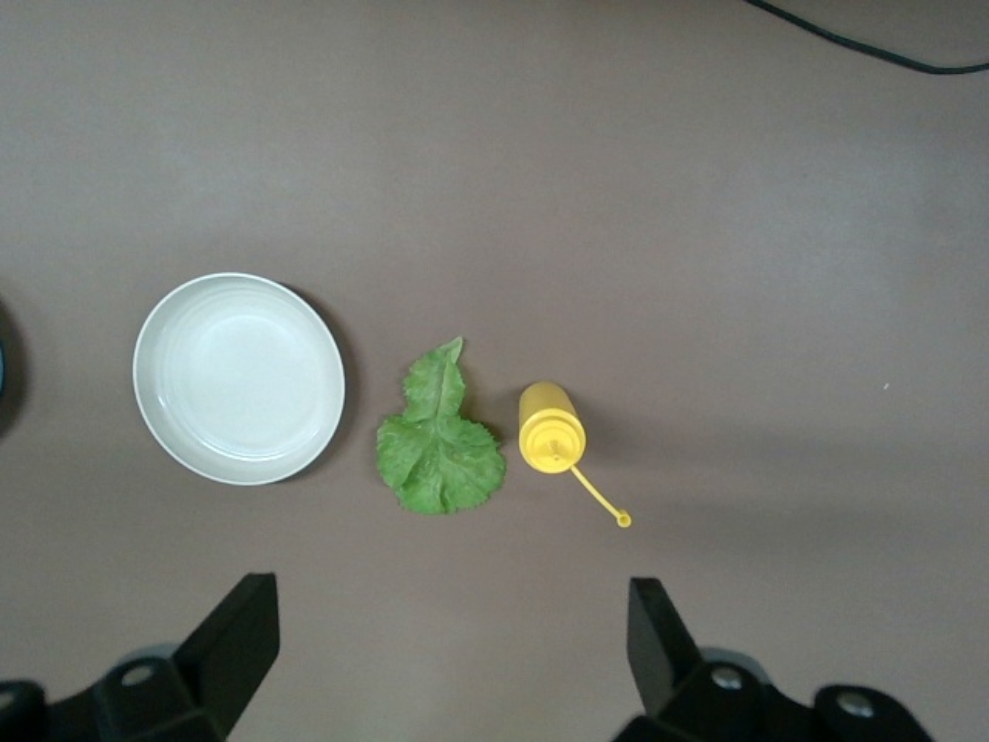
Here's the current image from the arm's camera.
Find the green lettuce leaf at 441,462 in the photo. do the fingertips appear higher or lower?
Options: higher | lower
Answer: lower
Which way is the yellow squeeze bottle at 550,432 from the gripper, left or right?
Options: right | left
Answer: right
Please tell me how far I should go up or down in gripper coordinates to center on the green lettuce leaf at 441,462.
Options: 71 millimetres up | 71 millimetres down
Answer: 71 millimetres down
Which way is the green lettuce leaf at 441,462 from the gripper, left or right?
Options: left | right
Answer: left
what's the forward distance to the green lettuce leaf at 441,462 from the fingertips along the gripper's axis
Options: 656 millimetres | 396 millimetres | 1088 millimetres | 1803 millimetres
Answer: 396 millimetres
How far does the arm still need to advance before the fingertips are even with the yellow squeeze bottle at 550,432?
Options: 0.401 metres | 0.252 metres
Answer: 0.252 metres
